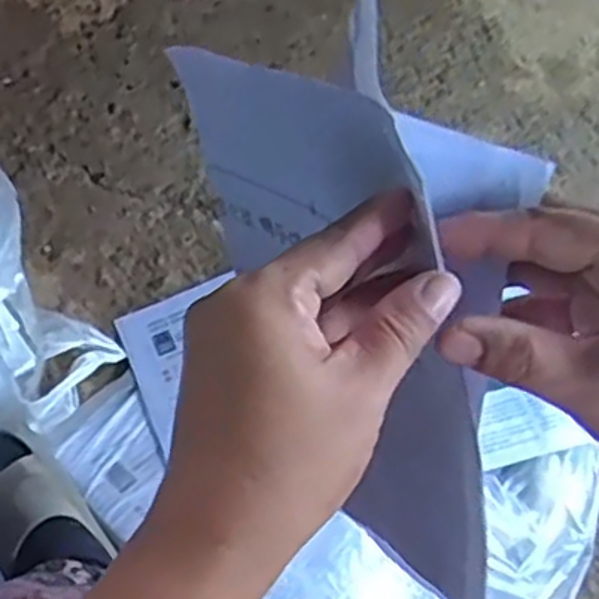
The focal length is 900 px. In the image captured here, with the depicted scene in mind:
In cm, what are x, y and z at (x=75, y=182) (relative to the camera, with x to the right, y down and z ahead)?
(-25.5, -13.1, 102.2)

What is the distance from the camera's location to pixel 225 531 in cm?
25.0

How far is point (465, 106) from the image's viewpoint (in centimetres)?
117.3

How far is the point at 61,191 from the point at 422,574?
677 millimetres

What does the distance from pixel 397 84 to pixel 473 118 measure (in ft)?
0.343

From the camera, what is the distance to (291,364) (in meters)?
0.267

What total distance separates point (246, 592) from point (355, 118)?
17.9cm

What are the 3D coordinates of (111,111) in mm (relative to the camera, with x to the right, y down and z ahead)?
(-224, -219, 1078)

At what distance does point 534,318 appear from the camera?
0.369 meters

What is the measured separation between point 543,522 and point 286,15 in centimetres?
74.6

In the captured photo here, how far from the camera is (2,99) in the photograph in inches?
42.15

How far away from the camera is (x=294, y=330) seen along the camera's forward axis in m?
0.274

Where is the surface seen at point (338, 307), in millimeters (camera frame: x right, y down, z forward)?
(14, 4, 329)

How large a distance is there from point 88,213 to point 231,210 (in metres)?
0.575

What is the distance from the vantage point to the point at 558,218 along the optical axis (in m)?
0.315

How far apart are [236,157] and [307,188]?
0.051 meters

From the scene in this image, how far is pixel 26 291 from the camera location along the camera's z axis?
91.0 centimetres

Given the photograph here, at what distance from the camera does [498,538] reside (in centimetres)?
81.1
